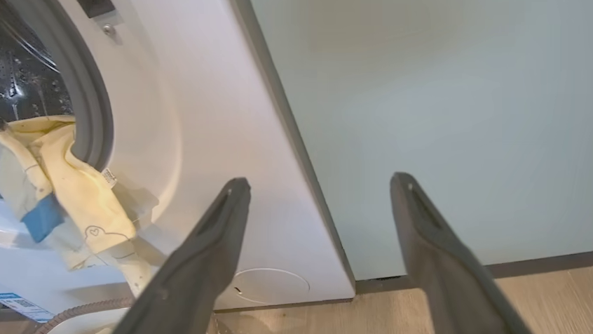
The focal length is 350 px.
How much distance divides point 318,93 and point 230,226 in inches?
7.40

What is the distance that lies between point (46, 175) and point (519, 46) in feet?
1.476

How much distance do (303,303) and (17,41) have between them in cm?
53.3

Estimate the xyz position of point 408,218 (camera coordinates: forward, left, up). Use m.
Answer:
(0.086, -0.029, -0.013)

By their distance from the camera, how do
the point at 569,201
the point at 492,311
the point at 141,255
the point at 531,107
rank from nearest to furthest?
1. the point at 492,311
2. the point at 531,107
3. the point at 569,201
4. the point at 141,255

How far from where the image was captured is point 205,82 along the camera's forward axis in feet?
0.857

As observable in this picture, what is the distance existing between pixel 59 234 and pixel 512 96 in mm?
454

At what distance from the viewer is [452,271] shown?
0.236 ft

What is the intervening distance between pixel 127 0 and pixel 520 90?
296 millimetres

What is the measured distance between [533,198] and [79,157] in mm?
459

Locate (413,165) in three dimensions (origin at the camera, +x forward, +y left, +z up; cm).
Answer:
(30.7, -10.8, 0.1)

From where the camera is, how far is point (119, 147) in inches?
13.58

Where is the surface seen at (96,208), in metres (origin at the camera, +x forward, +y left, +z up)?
(0.356, 0.198, -0.041)

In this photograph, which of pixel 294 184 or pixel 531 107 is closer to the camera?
pixel 531 107

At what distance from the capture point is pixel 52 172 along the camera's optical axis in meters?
0.361

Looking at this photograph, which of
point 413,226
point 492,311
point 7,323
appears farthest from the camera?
point 7,323

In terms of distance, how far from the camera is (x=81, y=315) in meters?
0.496

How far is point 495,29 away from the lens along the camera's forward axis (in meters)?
0.213

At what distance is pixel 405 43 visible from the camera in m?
0.226

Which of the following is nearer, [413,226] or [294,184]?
[413,226]

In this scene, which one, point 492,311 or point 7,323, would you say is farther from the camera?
point 7,323

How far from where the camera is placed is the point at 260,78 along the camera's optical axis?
256 mm

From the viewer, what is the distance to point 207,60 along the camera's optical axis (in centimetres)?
24.8
